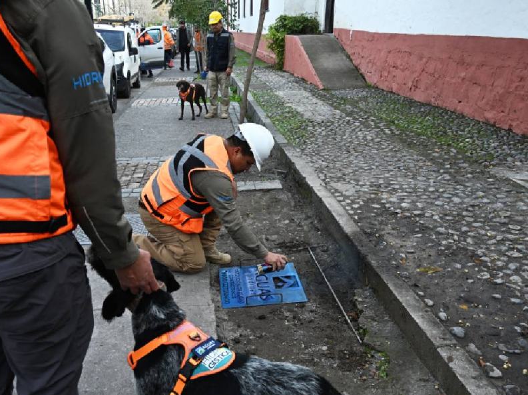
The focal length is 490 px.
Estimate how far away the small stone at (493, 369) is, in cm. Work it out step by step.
Edges: (483, 363), (501, 378)
Real size ≈ 13.8 cm
Size in pixels = sqrt((501 - 483)^2 + (378 - 363)^2) = 23 px
Depth = focal length * real size / size in pixels = 490 * 13.8 / 23 = 294.0 cm
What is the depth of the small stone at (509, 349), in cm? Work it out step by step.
Edges: (497, 345), (523, 352)
Real size ≈ 17.5 cm
Size in pixels = sqrt((523 - 497)^2 + (352 - 345)^2) = 27 px
Depth = focal length * real size / size in pixels = 490 * 17.5 / 27 = 317.6 cm
